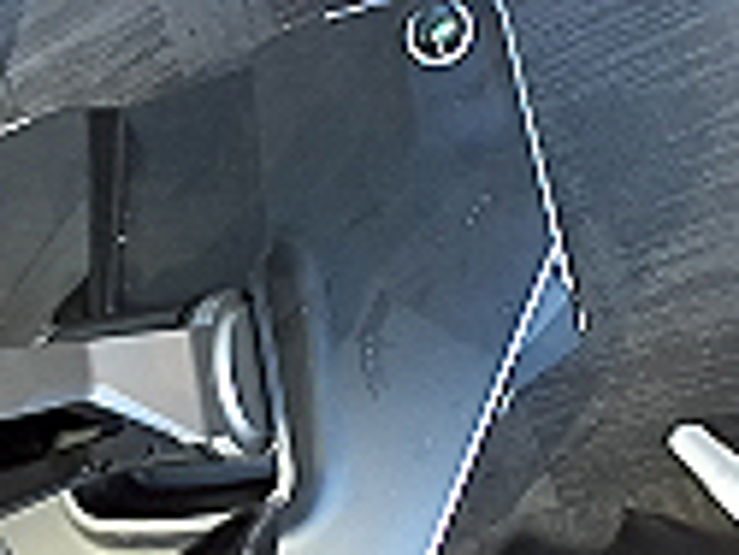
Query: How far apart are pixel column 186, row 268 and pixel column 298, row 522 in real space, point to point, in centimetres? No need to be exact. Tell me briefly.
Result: Around 25 cm, point to point.
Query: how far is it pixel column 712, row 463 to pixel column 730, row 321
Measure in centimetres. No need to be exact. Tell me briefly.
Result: Close to 18 cm.
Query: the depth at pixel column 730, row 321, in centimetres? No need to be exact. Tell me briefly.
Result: About 62 cm from the camera.
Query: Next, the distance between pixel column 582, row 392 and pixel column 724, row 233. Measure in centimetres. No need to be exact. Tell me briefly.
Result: My estimate is 25 cm.
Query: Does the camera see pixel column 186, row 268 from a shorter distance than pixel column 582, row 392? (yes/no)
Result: Yes
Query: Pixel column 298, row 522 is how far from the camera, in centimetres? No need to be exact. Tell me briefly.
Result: Estimated at 39 cm.
